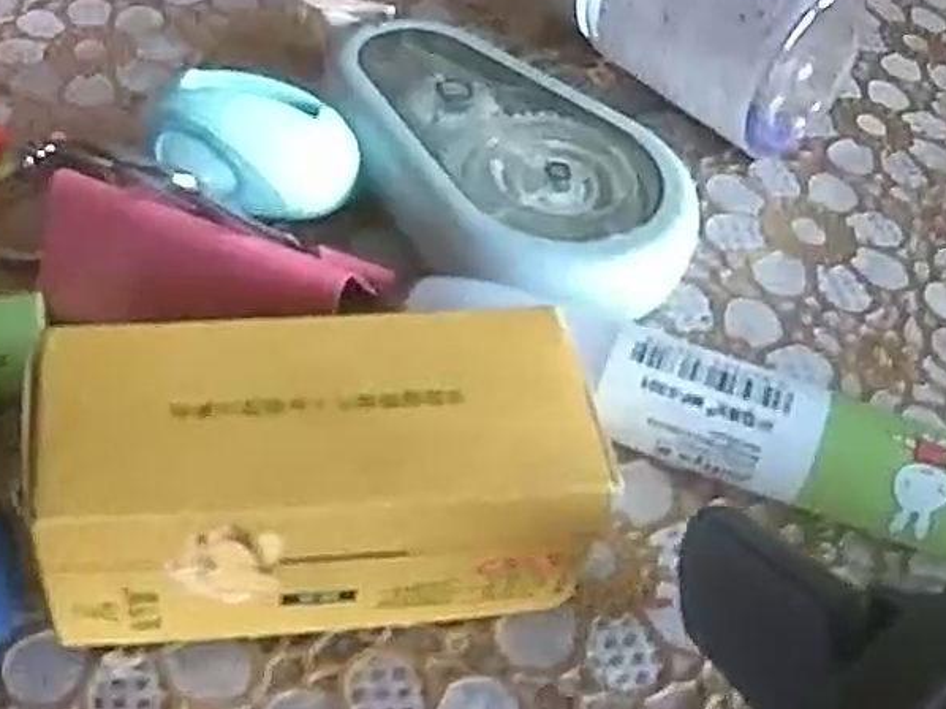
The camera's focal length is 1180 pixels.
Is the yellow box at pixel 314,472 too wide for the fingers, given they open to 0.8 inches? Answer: yes
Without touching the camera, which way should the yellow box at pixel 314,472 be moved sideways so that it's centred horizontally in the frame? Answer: right
